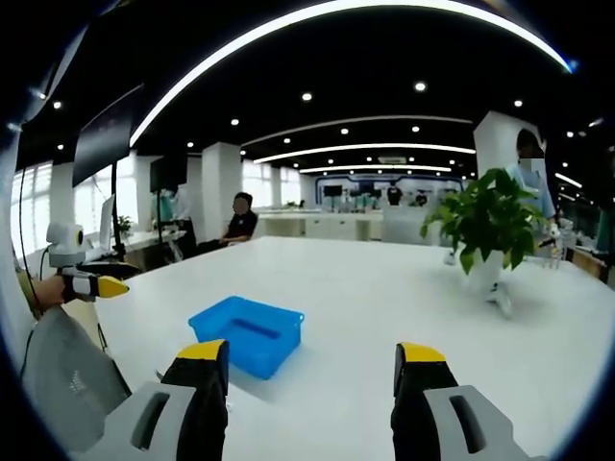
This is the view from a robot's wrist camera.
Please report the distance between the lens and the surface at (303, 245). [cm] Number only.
109
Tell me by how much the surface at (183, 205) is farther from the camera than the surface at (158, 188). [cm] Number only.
72
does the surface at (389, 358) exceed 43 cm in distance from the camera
No
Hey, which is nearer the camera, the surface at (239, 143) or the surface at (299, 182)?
surface at (239, 143)
